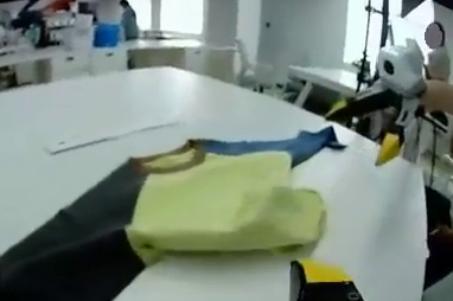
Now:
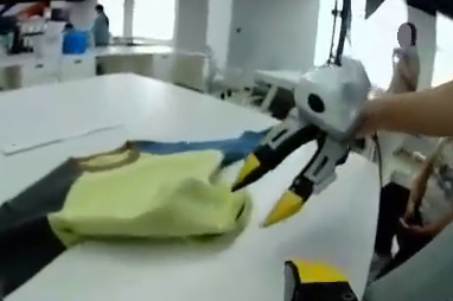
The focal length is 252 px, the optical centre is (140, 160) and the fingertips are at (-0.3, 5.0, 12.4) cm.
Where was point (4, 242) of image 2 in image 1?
[71, 259]
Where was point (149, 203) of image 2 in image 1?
[237, 213]
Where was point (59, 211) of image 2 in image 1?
[132, 223]
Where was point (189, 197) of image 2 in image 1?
[278, 205]
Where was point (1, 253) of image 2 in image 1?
[69, 271]
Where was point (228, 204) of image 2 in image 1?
[310, 212]
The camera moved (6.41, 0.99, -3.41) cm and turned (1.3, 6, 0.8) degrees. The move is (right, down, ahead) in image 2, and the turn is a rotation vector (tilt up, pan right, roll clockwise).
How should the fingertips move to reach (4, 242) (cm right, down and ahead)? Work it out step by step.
In image 1: (71, 259)
Lens distortion: too large to triangulate
Estimated depth ≈ 23.7 cm
Right of the camera ≈ -14.9 cm
Down from the camera ≈ 9.0 cm
Offset = (right, down, depth) − fingertips = (-14.9, 9.0, 23.7) − (-0.3, 5.0, 12.4) = (-14.6, 4.0, 11.3) cm
Between the fingers? no
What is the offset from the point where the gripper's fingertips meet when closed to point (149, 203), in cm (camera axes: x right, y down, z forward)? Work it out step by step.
In image 1: (237, 213)
Lens distortion: too large to triangulate
Estimated depth ≈ 27.2 cm
Right of the camera = (x − centre x) × depth ÷ focal length = (149 − 140) × 27.2 ÷ 252 = 1.0 cm
Down from the camera = (y − centre y) × depth ÷ focal length = (203 − 160) × 27.2 ÷ 252 = 4.6 cm
Offset = (right, down, depth) − fingertips = (1.0, 4.6, 27.2) − (-0.3, 5.0, 12.4) = (1.3, -0.4, 14.8) cm
Between the fingers? no
